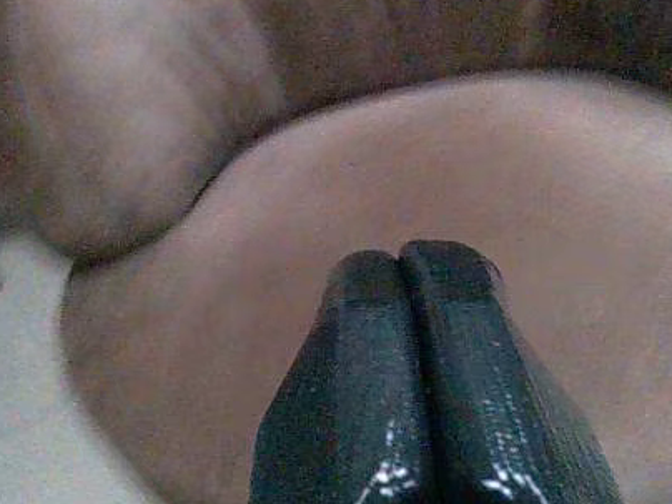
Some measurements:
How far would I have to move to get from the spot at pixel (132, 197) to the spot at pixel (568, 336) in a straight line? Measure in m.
Around 0.405 m, point to point.

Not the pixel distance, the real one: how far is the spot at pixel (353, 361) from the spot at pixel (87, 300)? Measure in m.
0.633 m

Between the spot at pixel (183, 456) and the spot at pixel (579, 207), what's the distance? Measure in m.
Roughly 0.375 m.

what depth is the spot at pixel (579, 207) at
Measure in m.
Estimated at 0.569 m.

